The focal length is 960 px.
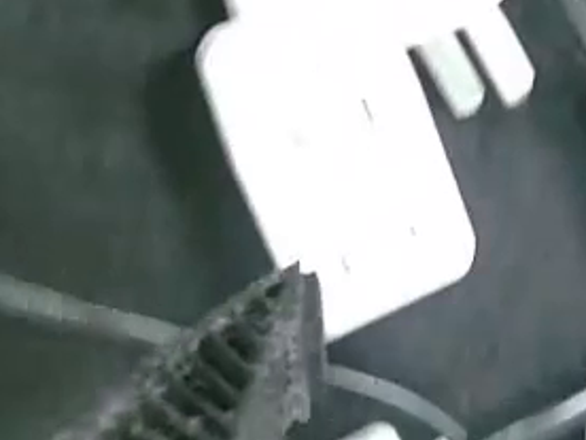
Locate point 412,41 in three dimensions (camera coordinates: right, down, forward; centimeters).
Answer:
(1.9, -2.8, 14.9)

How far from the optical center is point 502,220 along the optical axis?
0.18 metres

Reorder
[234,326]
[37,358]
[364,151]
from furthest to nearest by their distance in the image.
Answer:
1. [37,358]
2. [364,151]
3. [234,326]

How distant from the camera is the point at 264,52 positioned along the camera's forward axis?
0.460 feet

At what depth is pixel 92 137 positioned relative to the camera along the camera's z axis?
0.16m

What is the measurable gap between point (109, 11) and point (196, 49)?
0.047ft

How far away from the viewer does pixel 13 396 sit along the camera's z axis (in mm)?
168

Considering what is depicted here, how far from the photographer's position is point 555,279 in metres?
0.18

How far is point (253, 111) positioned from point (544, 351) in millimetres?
82

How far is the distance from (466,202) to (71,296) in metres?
0.07

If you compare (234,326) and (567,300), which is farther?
(567,300)

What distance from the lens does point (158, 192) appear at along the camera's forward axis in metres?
0.16

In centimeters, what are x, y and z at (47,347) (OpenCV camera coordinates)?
(-4.0, 2.1, 16.6)

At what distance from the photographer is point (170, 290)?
16.7 centimetres

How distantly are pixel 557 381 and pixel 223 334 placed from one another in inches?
3.71

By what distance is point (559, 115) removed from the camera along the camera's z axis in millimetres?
172

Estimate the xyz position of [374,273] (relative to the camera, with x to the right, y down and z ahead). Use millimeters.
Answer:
(13, 8, 150)

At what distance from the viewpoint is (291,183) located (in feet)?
0.47

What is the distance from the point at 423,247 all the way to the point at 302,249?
1.9cm

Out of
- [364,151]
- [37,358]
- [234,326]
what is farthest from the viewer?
[37,358]

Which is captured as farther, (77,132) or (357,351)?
(357,351)

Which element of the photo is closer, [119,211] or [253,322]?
[253,322]

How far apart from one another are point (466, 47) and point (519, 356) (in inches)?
2.45
